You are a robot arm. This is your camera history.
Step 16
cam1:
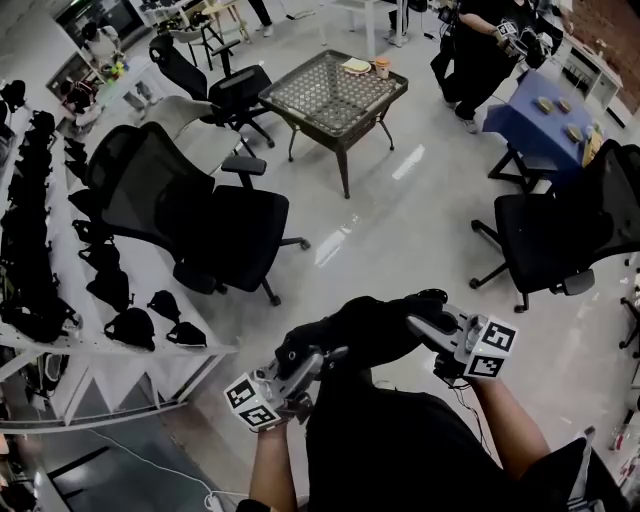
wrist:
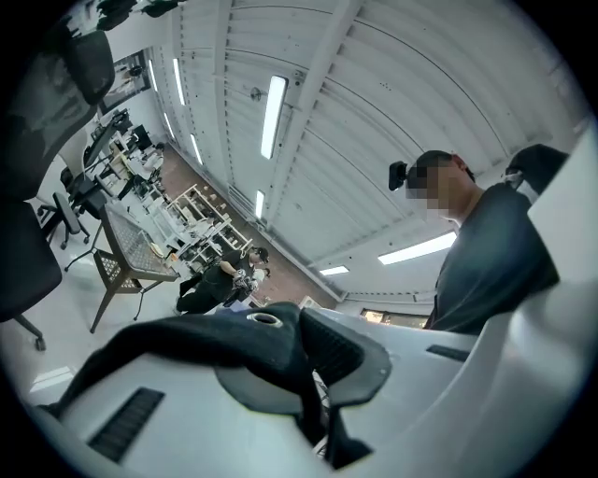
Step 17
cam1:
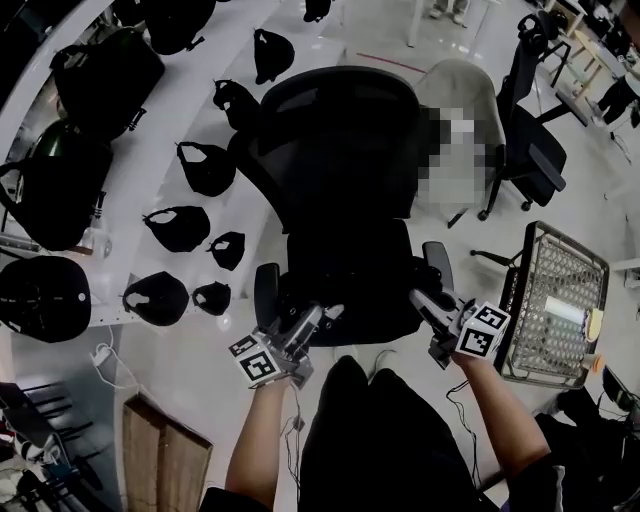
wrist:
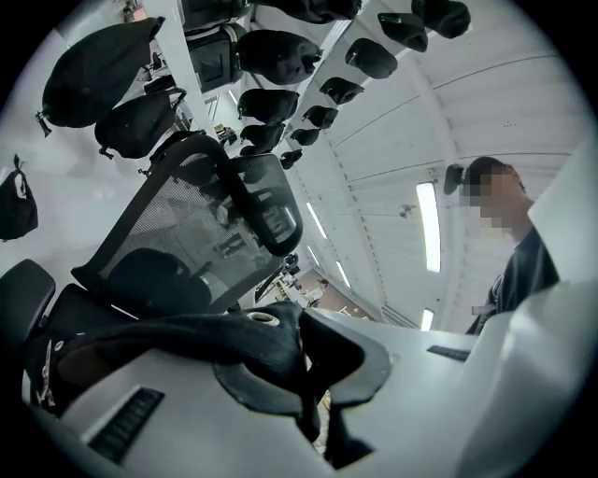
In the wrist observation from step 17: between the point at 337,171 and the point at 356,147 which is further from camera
point at 337,171

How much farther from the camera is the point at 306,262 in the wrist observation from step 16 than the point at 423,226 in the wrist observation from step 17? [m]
3.64

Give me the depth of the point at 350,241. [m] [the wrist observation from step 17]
3.89

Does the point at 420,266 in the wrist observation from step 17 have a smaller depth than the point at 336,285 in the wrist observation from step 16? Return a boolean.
true

